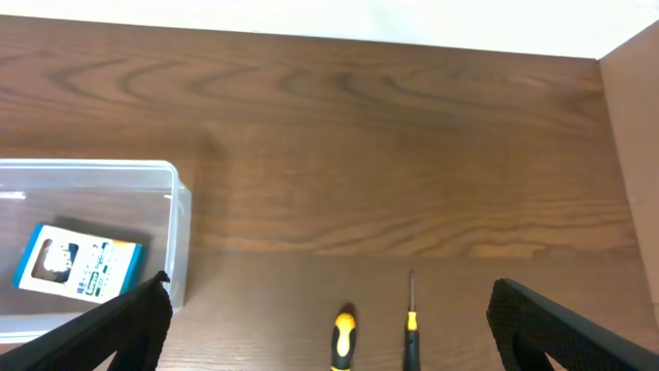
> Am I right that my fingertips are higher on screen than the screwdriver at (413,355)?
Yes.
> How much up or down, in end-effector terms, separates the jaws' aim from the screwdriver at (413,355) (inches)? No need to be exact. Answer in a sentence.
Nudge it 12 inches down.
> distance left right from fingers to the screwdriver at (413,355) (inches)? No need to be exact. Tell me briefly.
About 4 inches to the right.
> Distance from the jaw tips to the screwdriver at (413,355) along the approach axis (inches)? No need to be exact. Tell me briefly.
9 inches from the fingertips.
